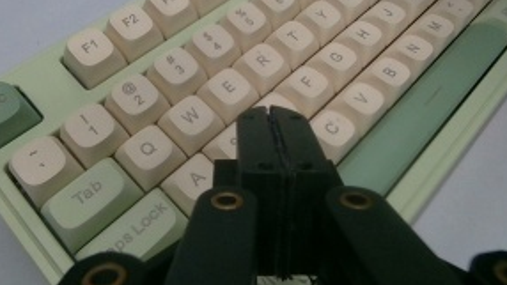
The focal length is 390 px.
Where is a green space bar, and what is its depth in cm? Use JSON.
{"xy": [376, 163], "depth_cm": 13.1}
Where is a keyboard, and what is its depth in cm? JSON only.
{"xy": [335, 29], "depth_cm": 16.5}
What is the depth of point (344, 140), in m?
0.13
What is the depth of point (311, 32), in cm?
16.0
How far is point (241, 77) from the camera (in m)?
0.14
